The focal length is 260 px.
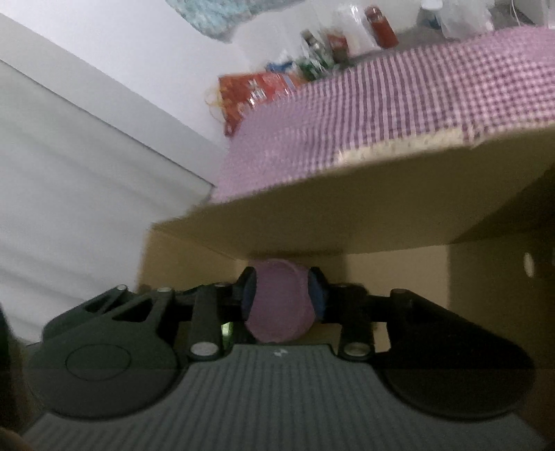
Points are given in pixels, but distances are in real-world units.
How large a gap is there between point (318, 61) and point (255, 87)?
0.40 meters

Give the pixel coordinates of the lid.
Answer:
(279, 305)

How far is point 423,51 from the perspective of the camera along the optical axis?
0.768ft

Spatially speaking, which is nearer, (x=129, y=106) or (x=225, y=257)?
(x=225, y=257)

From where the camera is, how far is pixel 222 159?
1070mm

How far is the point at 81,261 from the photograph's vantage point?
0.83 m

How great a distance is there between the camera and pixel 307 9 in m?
0.87

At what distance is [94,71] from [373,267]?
972mm

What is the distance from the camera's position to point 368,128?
0.827ft

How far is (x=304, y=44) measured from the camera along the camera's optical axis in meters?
1.01

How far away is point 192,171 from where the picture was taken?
1218mm

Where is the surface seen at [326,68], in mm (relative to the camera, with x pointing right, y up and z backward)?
(203, 710, -1046)

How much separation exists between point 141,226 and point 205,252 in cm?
102.1

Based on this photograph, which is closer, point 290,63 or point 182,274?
point 182,274

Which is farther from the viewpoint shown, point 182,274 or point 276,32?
point 276,32

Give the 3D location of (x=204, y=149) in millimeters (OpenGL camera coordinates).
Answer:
(-319, 297, -1008)

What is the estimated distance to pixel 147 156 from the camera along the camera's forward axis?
42.34 inches

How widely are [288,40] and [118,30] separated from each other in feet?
2.59
